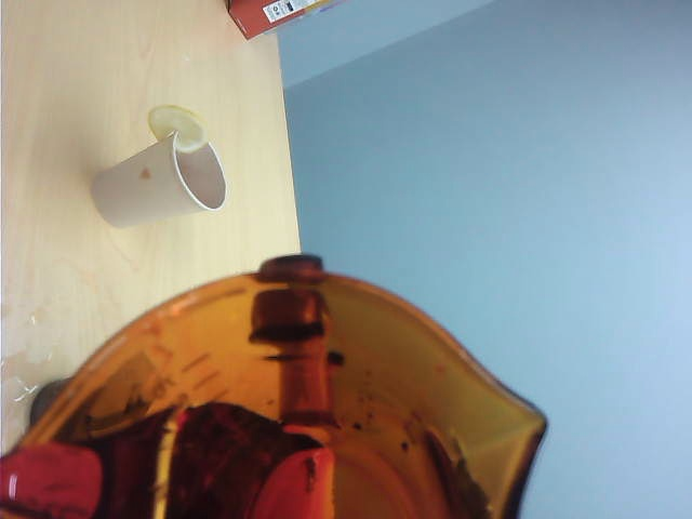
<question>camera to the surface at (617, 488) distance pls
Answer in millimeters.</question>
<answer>1388 millimeters</answer>
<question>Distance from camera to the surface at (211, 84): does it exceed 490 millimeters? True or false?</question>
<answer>True</answer>
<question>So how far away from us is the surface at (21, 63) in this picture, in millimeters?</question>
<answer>391 millimeters</answer>
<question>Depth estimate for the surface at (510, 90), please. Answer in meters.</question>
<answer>2.036 meters</answer>
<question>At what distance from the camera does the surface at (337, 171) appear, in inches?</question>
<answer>85.3 inches</answer>
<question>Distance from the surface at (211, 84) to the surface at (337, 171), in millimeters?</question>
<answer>1476 millimeters</answer>
